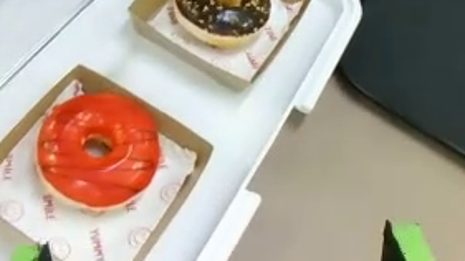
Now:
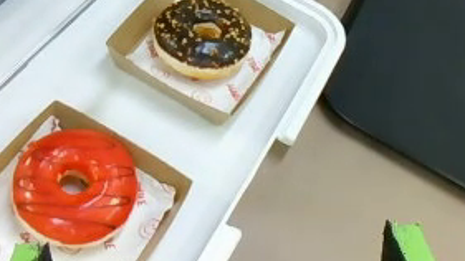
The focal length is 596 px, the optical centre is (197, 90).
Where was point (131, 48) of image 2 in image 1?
[152, 14]
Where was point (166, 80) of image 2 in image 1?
[187, 46]
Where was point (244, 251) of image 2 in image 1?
[263, 217]
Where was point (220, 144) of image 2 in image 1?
[240, 111]
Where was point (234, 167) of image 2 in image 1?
[252, 134]
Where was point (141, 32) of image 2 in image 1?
out of view
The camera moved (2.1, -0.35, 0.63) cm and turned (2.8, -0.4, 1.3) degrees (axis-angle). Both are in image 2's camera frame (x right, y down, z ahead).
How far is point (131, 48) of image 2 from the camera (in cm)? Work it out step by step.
Same point in image 1: (152, 14)
Lens distortion: small
With the camera's turn undone = (152, 14) rotated by (-2.8, 0.4, -1.3) degrees = (155, 44)
Disparity in x = 155 - 131 = 24 px
Pixels from centre = 155 - 197 = -42 px
Depth = (focal length * move right - pixels from centre * move ahead) / disparity = (596 * 2.1 - (-42) * 0.63) / 24 = (1251.6 - (-26.46)) / 24 = 1278.06 / 24 = 53.3 cm
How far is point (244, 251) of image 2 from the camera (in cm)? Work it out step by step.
Same point in image 1: (263, 217)
Lens distortion: too large to triangulate
Depth ≈ 46.0 cm
